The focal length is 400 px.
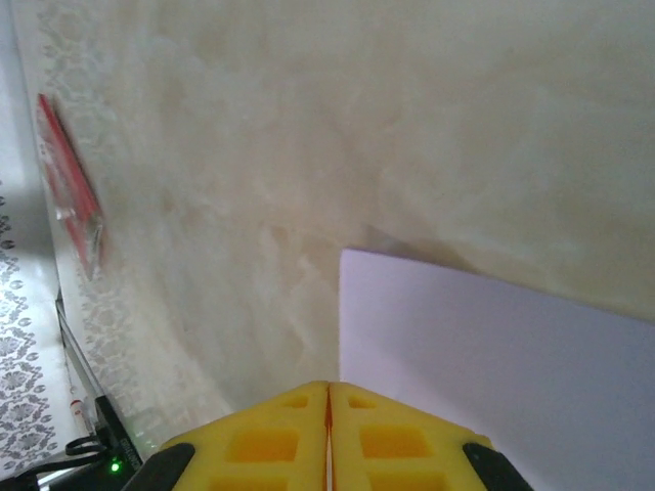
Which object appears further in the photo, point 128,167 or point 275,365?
point 128,167

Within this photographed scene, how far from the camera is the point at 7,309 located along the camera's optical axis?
0.544m

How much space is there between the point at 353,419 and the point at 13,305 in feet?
2.125

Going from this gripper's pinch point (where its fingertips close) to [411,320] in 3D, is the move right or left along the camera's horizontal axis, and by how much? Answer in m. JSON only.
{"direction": "right", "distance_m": 0.021}

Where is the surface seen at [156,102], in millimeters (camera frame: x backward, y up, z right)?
(-192, 71, -82)

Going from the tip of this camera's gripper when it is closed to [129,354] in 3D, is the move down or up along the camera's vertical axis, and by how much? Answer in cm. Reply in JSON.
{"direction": "down", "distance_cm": 4.9}

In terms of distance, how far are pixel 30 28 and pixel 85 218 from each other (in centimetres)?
20.2

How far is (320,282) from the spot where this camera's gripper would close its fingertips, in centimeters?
4.1

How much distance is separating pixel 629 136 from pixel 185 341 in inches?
8.51

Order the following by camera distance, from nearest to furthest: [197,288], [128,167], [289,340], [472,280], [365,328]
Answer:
1. [472,280]
2. [365,328]
3. [289,340]
4. [197,288]
5. [128,167]

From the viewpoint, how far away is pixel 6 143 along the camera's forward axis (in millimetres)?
486

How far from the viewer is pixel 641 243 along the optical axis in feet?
0.210

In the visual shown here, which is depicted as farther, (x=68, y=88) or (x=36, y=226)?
(x=36, y=226)

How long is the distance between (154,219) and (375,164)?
164 millimetres

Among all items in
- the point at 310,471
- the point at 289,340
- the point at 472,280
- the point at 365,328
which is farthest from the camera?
the point at 289,340

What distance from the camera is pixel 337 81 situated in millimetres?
105

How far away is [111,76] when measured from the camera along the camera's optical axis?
0.232 meters

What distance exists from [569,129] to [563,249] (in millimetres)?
21

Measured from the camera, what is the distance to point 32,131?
0.497 m

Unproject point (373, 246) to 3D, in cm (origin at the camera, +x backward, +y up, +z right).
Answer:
(-10.7, 0.1, 1.2)

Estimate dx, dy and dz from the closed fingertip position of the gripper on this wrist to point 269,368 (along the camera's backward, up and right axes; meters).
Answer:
(-0.067, -0.012, -0.024)

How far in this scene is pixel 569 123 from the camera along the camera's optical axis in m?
0.068

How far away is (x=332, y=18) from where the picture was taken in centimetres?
10.2

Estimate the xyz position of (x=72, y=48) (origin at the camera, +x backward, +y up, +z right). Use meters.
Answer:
(-0.279, 0.141, -0.179)

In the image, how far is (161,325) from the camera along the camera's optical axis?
0.821 ft

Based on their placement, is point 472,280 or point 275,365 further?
point 275,365

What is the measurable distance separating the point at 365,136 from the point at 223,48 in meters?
0.074
